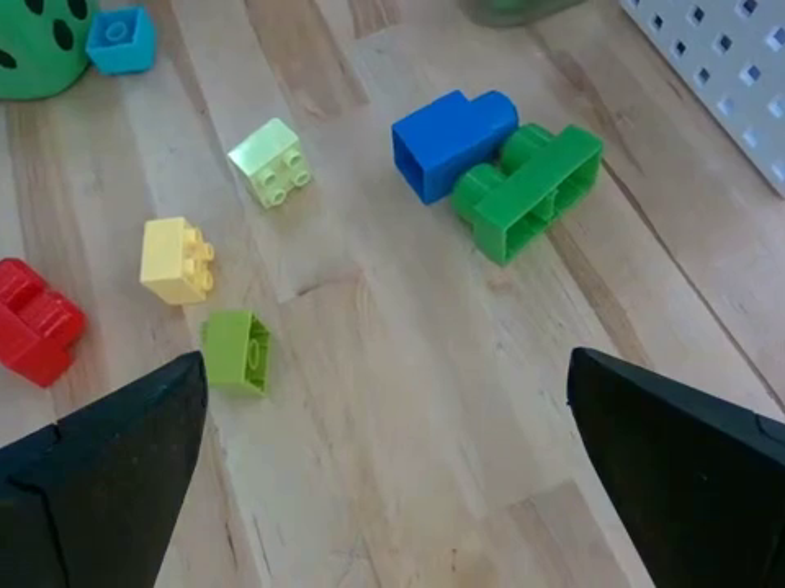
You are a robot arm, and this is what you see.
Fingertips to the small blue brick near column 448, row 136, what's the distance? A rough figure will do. Approx. 17 centimeters
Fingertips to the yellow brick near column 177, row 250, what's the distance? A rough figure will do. Approx. 17 centimeters
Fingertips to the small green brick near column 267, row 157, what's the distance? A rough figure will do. Approx. 18 centimeters
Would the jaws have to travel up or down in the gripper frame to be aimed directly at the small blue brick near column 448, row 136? Up
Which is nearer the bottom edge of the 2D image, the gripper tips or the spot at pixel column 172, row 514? The spot at pixel column 172, row 514
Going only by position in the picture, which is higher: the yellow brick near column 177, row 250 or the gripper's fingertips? The yellow brick near column 177, row 250
